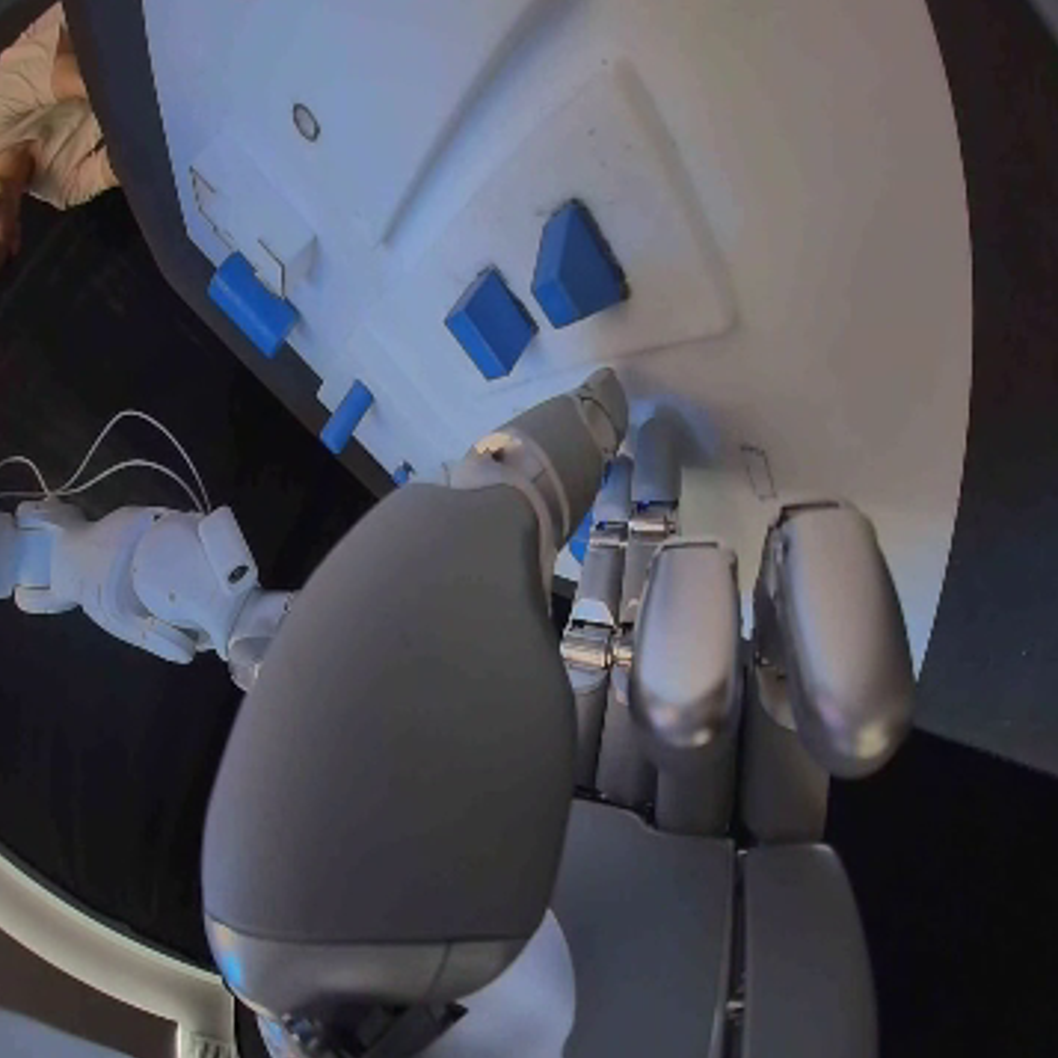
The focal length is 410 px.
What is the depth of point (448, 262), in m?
0.11
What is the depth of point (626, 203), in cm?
6.6
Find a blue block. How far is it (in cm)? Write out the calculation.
Location: (579, 277)
Endpoints: (548, 222), (593, 312)
Apparent size = sqrt((593 - 548)^2 + (312 - 222)^2) = 101 px
Physical size ≈ 1.9 cm
Depth = focal length * physical size / apparent size = 410 * 1.9 / 101 = 7.7 cm
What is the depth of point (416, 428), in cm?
24.4
